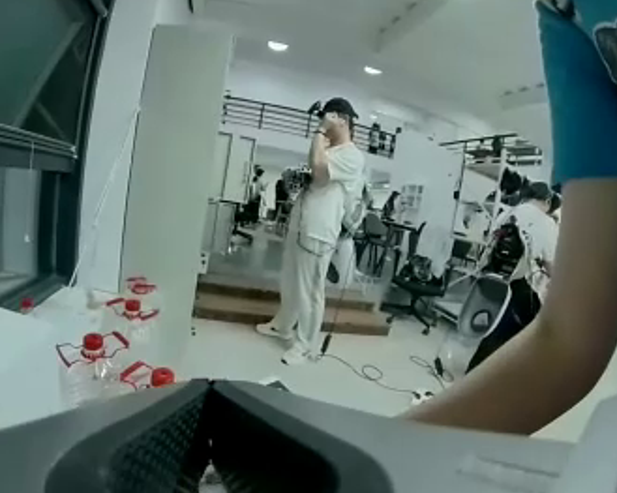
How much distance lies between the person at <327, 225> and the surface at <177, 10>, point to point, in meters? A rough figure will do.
~1.83 meters
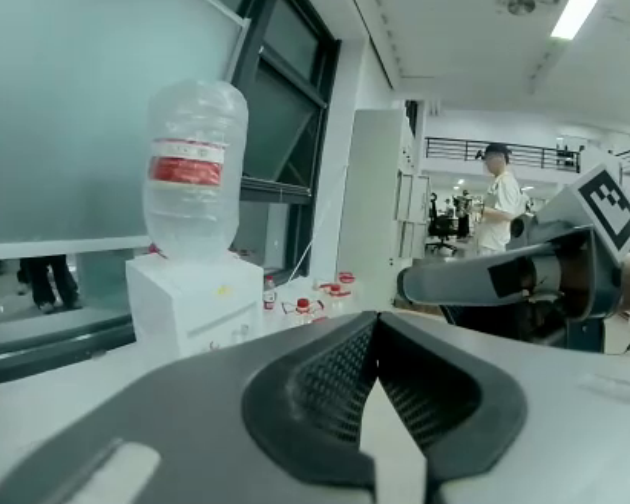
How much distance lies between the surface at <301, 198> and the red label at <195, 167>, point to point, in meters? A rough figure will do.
~1.32 meters
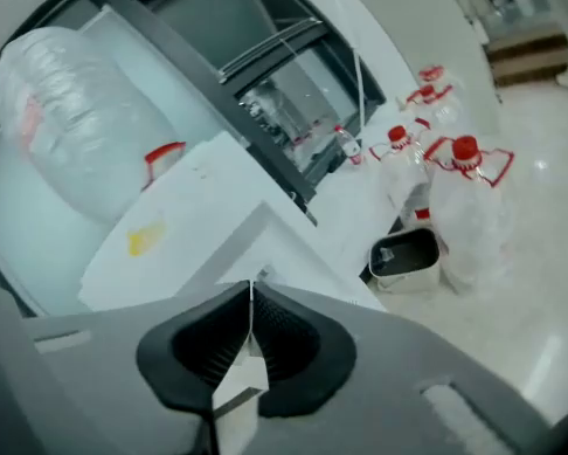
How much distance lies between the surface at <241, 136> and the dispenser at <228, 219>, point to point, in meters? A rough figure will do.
~0.65 meters
